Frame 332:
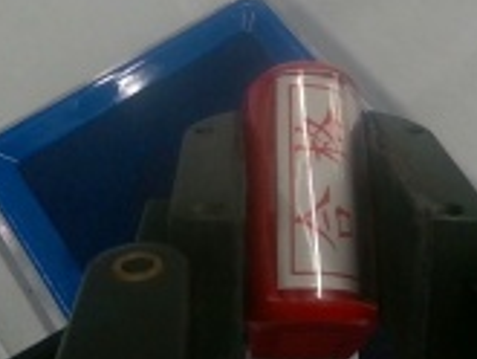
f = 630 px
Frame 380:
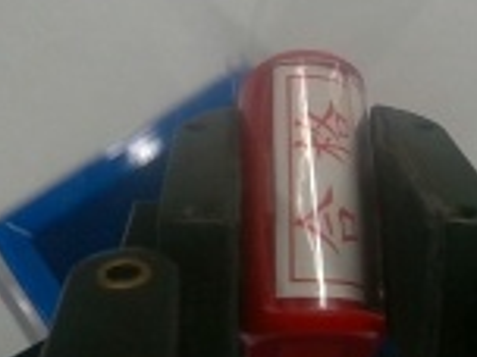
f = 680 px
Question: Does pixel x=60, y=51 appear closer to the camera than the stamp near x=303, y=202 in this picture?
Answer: no

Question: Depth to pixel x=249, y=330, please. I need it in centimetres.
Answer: 8.6

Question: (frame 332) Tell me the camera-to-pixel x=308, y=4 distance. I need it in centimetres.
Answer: 18.5

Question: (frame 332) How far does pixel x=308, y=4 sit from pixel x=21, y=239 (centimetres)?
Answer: 10.5

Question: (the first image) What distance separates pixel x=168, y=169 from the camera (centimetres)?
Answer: 14.5

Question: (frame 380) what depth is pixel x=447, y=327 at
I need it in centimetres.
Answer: 7.5

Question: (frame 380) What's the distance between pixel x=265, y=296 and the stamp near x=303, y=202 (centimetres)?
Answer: 1.3

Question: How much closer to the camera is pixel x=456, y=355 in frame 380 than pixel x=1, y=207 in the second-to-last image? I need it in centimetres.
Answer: 6.4

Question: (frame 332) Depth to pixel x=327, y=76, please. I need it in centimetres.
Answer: 10.0

